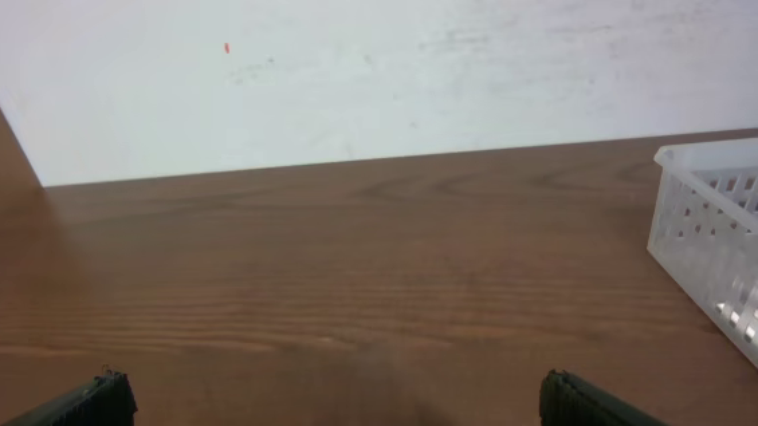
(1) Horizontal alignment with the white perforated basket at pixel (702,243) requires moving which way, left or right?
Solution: The answer is right.
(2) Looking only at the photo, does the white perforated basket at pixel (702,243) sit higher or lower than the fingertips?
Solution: The white perforated basket at pixel (702,243) is higher in the photo.
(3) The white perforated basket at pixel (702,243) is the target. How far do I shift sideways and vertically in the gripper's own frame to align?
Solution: It's 25.5 centimetres to the right and 5.9 centimetres down.
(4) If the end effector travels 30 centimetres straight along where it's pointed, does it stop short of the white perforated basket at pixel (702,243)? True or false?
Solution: false
